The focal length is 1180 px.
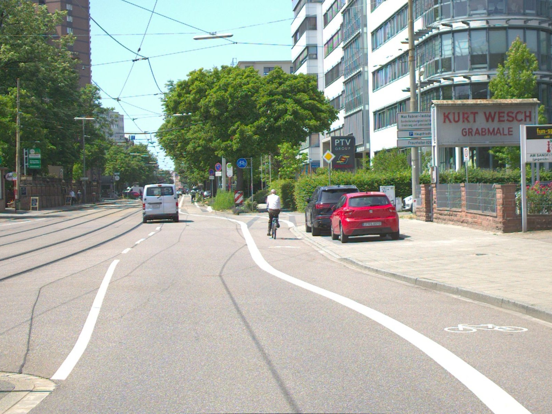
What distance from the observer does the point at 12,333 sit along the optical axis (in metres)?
12.4

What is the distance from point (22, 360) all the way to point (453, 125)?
3727 cm

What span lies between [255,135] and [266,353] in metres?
59.3

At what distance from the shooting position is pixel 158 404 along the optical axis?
26.7 feet

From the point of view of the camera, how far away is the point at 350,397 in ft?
27.9

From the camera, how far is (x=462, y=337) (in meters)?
11.8

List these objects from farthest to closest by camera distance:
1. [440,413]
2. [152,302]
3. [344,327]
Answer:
[152,302] → [344,327] → [440,413]

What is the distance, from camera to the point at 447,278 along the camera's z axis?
18.6m

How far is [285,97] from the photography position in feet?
234

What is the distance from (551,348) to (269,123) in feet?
198

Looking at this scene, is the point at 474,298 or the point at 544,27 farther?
the point at 544,27

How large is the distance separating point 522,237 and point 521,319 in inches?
580

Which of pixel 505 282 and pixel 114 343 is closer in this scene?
pixel 114 343

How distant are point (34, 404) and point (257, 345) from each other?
3.43 metres

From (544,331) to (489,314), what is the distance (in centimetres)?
174

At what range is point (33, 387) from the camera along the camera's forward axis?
8.81 meters

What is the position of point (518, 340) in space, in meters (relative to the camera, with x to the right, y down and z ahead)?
(2.38, 1.30, 11.56)

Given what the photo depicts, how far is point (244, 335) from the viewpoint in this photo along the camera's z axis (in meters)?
12.1

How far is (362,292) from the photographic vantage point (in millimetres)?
17240

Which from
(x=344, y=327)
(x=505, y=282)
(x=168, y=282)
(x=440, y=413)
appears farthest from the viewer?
(x=168, y=282)

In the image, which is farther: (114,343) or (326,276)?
(326,276)

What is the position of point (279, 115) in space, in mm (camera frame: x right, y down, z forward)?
(224, -5483, 70923)

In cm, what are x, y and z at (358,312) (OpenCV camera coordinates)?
(100, 127, 1428)
